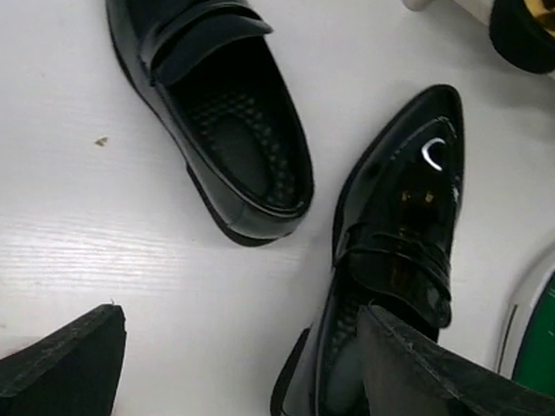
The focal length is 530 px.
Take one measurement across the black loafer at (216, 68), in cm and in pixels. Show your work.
Physical span ~ 9.3 cm
Edges: (151, 109), (264, 39)
Span in the image = sqrt((264 - 151)**2 + (109 - 39)**2) = 133 px
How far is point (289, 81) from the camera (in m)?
0.435
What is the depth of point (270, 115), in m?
0.384
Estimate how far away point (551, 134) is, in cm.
47.0
